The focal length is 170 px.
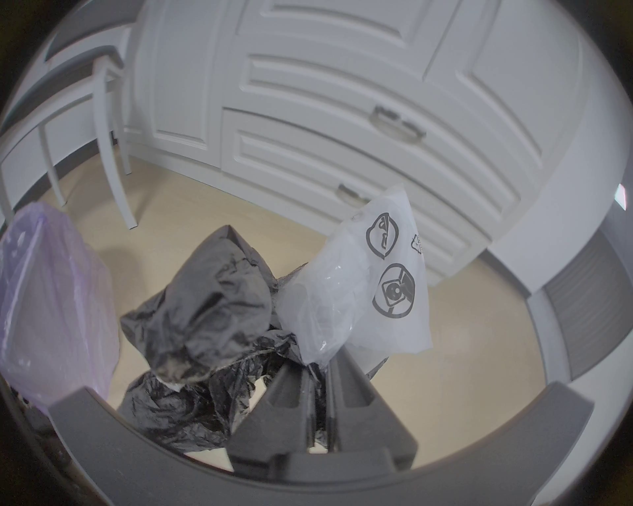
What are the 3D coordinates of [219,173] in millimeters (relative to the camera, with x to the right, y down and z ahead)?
(-299, -247, 456)

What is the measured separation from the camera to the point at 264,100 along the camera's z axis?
0.935 feet

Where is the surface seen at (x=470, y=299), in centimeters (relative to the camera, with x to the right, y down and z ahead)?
(70.1, 20.9, 59.7)

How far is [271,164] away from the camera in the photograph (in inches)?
15.65

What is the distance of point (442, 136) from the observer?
24.5 centimetres

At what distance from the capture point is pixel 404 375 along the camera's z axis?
12.33 inches

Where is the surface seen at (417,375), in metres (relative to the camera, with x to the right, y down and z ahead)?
(0.243, 0.293, 0.320)

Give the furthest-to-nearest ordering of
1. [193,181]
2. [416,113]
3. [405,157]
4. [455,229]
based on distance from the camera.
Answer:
[193,181] > [455,229] > [405,157] > [416,113]

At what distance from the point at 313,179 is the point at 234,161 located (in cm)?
23.4

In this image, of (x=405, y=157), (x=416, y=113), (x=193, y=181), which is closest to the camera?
(x=416, y=113)

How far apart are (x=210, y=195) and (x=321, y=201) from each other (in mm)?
361

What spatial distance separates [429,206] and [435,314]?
0.350 m

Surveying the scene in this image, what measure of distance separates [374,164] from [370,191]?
0.211 feet

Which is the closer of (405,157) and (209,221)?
(405,157)

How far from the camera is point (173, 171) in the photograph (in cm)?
49.4

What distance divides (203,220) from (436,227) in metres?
0.616

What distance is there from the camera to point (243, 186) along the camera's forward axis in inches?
18.50

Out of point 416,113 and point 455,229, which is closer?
point 416,113

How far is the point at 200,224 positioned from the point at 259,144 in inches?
10.07

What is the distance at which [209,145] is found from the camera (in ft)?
1.280

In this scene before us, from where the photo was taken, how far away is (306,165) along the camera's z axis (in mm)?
377

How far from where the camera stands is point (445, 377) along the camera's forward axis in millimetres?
332
